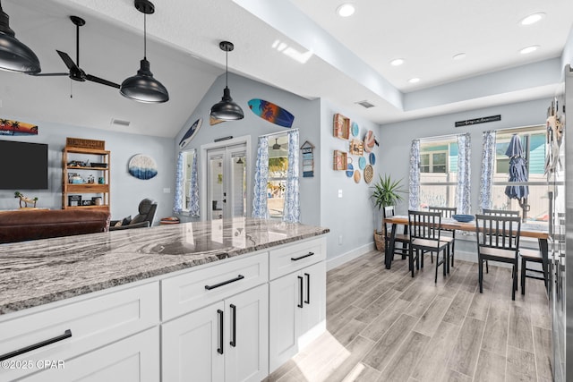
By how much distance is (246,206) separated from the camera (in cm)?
523

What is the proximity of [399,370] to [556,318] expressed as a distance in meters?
1.01

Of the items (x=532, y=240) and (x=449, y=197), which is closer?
(x=532, y=240)

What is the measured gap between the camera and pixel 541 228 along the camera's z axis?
3352 mm

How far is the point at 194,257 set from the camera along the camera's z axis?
4.11 ft

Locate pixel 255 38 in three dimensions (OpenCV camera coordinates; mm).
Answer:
(-279, -1377, 2406)

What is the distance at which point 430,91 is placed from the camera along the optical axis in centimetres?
438

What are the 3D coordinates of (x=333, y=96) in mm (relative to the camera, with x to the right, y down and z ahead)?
(687, -1386, 3887)

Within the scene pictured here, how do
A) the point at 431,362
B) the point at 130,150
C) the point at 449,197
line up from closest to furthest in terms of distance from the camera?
the point at 431,362
the point at 449,197
the point at 130,150

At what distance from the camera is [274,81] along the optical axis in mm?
3395

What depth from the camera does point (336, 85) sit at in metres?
3.49

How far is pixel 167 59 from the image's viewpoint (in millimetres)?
4906

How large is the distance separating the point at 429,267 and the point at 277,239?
3.31m

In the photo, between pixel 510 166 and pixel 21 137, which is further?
pixel 21 137

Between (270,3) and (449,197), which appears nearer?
(270,3)

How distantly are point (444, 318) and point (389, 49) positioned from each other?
3.03 m

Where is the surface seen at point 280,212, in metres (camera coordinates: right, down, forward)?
(-0.10, 0.37, 4.62)

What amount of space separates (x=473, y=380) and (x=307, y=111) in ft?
11.6

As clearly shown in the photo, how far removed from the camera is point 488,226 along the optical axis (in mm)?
3369

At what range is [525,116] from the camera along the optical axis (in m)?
4.03

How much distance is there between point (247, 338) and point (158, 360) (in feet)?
1.67

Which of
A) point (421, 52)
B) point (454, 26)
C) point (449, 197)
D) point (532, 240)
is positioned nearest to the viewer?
point (454, 26)

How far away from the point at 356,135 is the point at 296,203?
1.72 m
